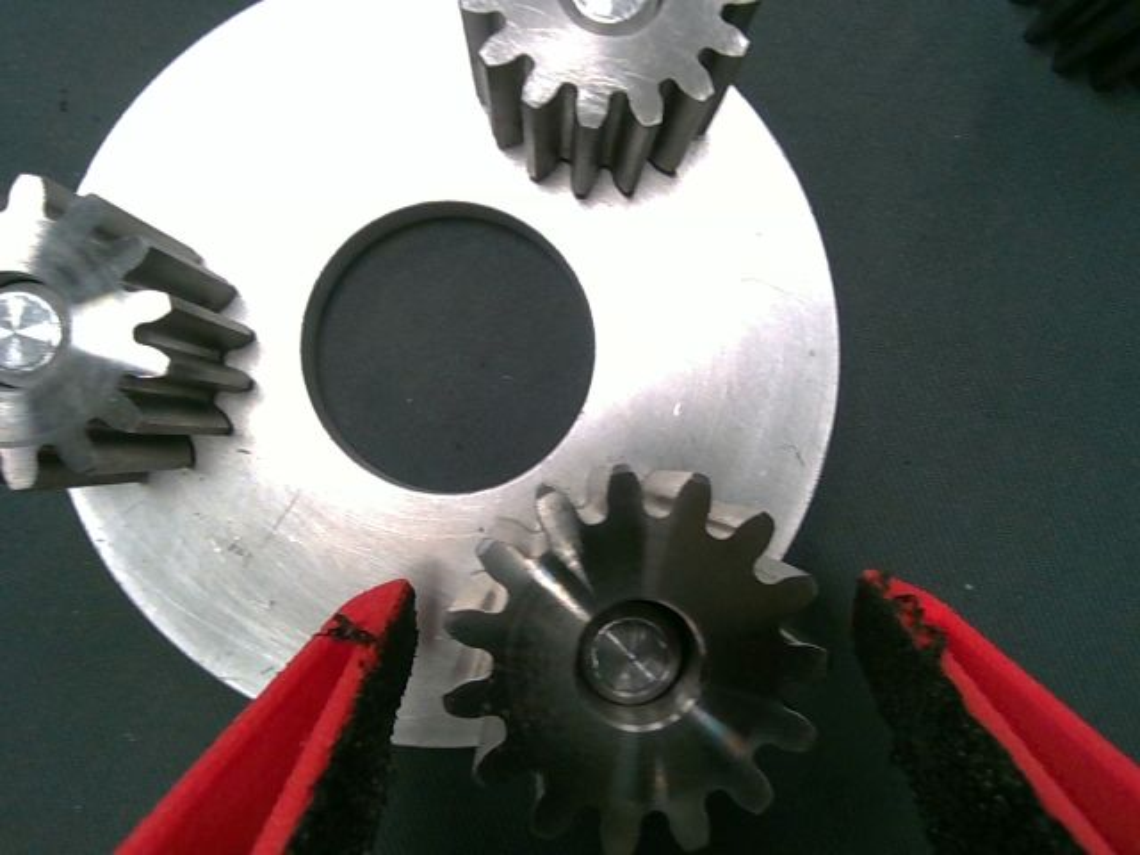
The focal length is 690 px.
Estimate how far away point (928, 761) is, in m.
0.077
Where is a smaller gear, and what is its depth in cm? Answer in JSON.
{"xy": [116, 339], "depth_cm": 9.1}
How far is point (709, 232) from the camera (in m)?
0.122
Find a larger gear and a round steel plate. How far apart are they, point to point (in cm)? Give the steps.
Larger gear: at (643, 663), depth ≈ 8.8 cm
Round steel plate: at (310, 120), depth ≈ 11.9 cm
Offset in the image plane ≈ 10.0 cm
Depth offset = 11.9 - 8.8 = 3.1 cm
Straight-line distance = √(offset in the image plane² + depth offset²) = √(10.0² + 3.1²) = 10.5 cm
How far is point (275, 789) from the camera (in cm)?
6.3
